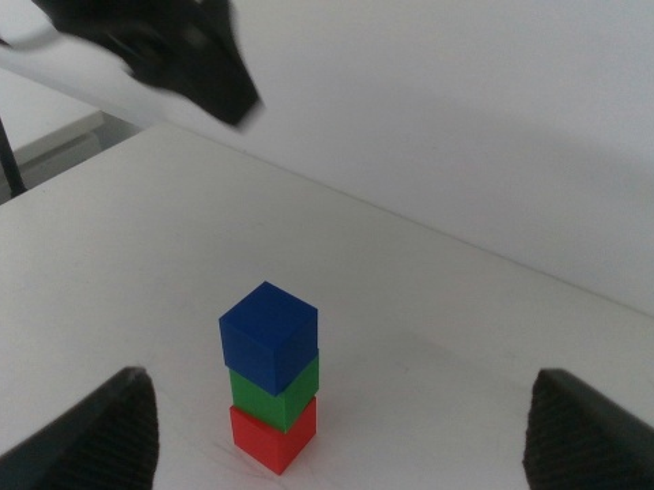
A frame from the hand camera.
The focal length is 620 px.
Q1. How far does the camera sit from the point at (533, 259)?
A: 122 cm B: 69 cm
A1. B

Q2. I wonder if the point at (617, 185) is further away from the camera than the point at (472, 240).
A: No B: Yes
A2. A

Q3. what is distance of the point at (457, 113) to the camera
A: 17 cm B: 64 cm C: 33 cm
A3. B

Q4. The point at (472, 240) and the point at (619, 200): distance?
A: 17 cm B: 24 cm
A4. A

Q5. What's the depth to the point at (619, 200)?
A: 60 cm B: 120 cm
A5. A

